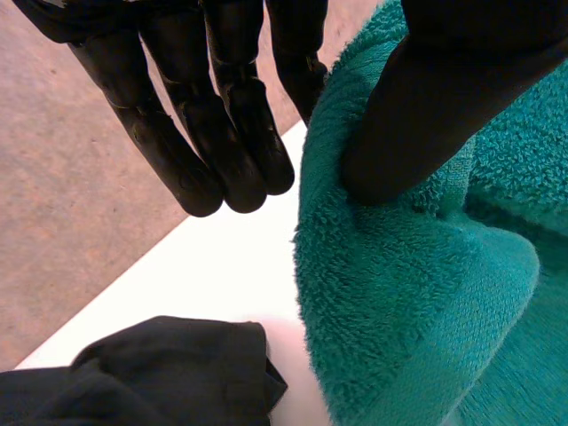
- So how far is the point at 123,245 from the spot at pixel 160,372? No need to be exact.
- Roughly 39 centimeters in a straight line.
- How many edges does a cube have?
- A cube has twelve edges.
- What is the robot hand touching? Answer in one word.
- Towel
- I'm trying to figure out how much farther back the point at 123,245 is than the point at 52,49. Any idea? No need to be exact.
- The point at 123,245 sits 13 centimeters further back.
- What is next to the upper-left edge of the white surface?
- A brownish speckled surface is next to its upper-left edge.
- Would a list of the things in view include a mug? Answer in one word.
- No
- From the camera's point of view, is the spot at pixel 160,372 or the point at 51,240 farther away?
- The point at 51,240 lies farther out.
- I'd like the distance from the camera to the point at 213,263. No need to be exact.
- It's about 53 centimeters away.
